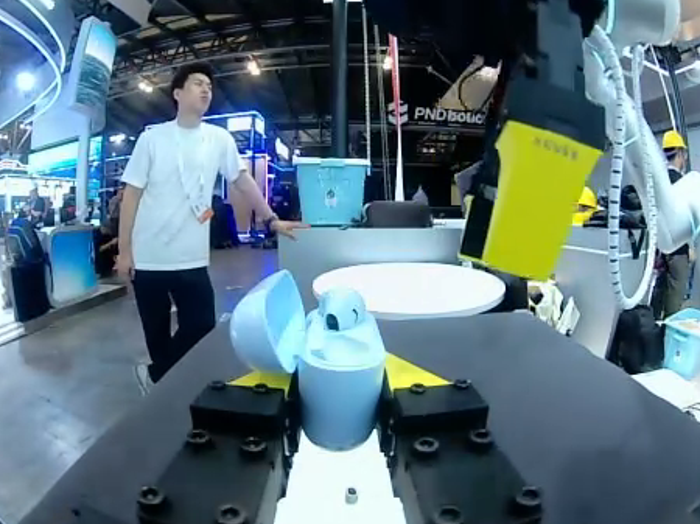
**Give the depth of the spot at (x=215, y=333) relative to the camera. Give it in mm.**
596 mm

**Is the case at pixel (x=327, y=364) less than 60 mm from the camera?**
No

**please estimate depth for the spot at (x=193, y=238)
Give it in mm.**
1160 mm

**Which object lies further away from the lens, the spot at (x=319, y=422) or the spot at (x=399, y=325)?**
The spot at (x=399, y=325)

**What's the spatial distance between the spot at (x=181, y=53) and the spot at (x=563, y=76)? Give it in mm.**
6535 mm

